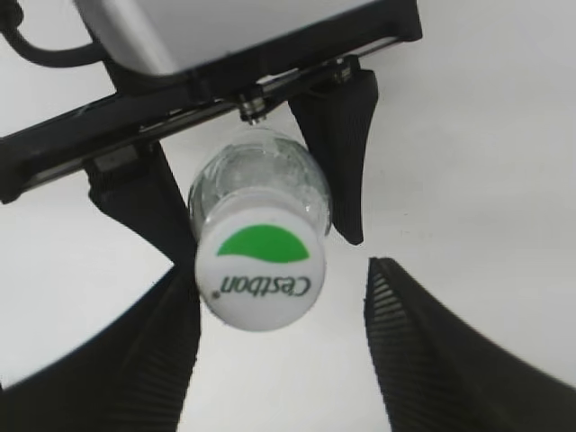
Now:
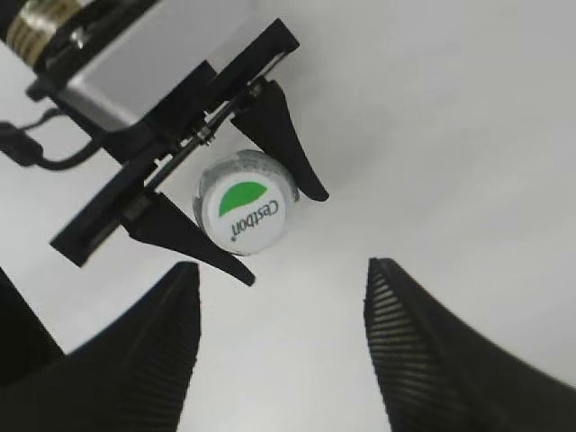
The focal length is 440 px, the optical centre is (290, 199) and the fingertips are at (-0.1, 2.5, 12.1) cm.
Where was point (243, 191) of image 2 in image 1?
[269, 240]
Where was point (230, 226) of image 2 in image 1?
[223, 276]
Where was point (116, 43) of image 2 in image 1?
out of view
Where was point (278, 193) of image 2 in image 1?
[319, 269]
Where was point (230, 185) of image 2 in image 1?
[257, 223]
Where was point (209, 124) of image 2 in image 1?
[264, 92]
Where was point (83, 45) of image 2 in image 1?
out of view
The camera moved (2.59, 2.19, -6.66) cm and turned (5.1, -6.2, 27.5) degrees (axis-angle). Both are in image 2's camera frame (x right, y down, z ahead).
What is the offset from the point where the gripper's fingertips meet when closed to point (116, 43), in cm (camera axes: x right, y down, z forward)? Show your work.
Same point in image 1: out of view, so can't triangulate
Estimated depth ≈ 13.1 cm
Right of the camera = (x - centre x) × depth / focal length = (116 - 290) × 13.1 / 440 = -5.2 cm
Down from the camera = (y - centre y) × depth / focal length = (43 - 199) × 13.1 / 440 = -4.6 cm
Offset = (right, down, depth) - fingertips = (-5.2, -4.6, 13.1) - (-0.1, 2.5, 12.1) = (-5.1, -7.1, 1.0) cm
Would closing now pinch that exact spot? no
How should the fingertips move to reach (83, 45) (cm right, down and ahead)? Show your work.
Same point in image 1: out of view, so can't triangulate
Estimated depth ≈ 13.6 cm
Right of the camera = (x - centre x) × depth / focal length = (83 - 290) × 13.6 / 440 = -6.4 cm
Down from the camera = (y - centre y) × depth / focal length = (45 - 199) × 13.6 / 440 = -4.8 cm
Offset = (right, down, depth) - fingertips = (-6.4, -4.8, 13.6) - (-0.1, 2.5, 12.1) = (-6.3, -7.3, 1.5) cm
Would closing now pinch that exact spot? no
